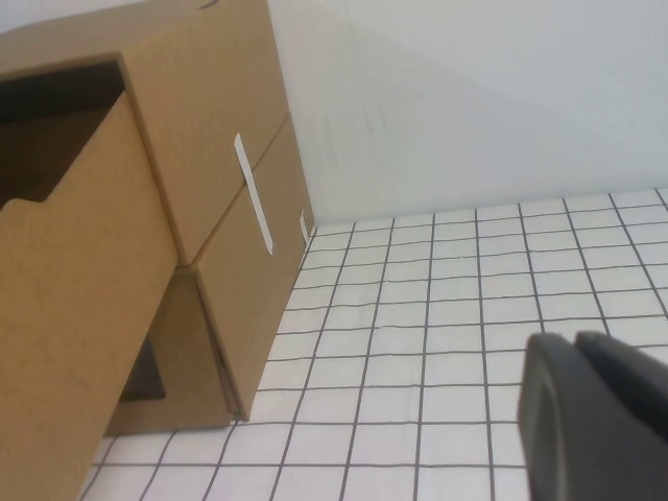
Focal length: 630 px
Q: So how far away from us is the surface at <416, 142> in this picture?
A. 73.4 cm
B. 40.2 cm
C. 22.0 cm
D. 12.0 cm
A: A
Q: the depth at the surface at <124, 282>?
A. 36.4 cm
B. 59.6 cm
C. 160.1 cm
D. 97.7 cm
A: A
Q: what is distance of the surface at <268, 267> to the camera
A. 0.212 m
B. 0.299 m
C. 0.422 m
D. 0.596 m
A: D
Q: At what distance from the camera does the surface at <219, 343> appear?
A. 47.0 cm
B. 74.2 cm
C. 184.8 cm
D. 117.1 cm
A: A
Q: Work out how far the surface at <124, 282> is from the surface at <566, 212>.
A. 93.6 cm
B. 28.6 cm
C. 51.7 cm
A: C
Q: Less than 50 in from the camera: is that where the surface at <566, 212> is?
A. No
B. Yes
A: B
